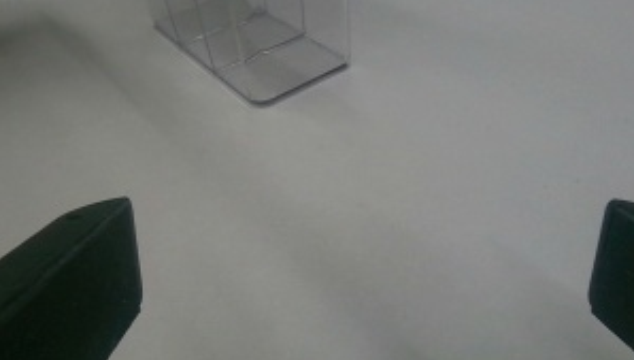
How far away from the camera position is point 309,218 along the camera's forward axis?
167 mm

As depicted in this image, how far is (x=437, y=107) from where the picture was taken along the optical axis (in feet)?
0.690

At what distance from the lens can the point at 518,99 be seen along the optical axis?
21.1 centimetres

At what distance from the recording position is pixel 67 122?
0.718 feet

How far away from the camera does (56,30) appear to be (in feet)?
0.957

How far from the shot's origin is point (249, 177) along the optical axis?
184 mm

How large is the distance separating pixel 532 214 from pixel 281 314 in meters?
0.094

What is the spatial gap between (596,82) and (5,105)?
292 millimetres

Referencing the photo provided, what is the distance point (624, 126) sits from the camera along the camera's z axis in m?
0.194

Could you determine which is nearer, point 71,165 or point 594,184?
point 594,184

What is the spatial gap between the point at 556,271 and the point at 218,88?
17.0cm

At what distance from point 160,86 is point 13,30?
0.453ft

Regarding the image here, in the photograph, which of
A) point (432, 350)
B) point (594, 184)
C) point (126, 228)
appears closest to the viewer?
point (126, 228)

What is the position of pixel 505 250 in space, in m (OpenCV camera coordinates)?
(0.062, 0.023, 0.152)

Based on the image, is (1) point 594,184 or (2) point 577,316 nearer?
(2) point 577,316

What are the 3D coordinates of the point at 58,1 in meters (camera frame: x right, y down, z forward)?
(-0.184, -0.127, 0.326)

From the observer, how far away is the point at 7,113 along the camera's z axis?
0.227 m

